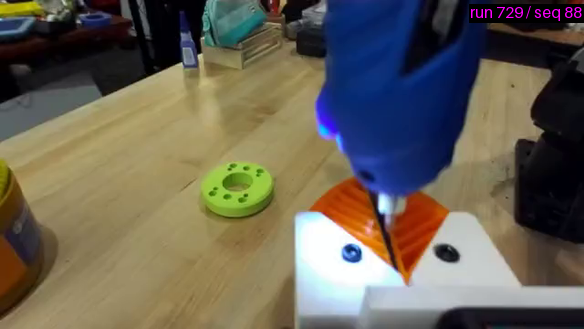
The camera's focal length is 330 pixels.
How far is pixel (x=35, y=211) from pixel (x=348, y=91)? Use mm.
448 mm
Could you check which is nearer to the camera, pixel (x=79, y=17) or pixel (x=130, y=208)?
Pixel (x=130, y=208)
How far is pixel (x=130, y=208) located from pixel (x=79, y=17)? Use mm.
1332 mm
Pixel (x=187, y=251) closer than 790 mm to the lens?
Yes
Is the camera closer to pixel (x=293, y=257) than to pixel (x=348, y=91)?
No
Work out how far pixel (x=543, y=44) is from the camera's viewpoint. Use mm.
1156 mm
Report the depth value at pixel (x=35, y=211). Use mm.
398 mm
